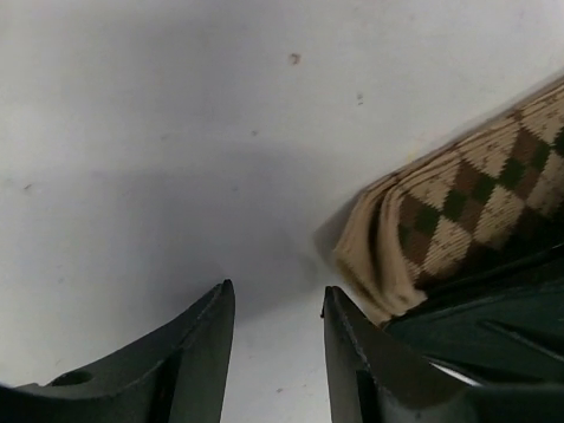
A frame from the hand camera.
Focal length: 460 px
1. Roughly how far is the spot at pixel [168, 388] from the spot at pixel [154, 46] in the actual scene?
~7.9cm
2. Estimate, in the real 3D scene, the distance from the spot at pixel [23, 144] to the spot at pixel [363, 412].
~9.6cm
3. Please tell me the depth of the spot at pixel [417, 196] as seen from the camera.
~16.2cm
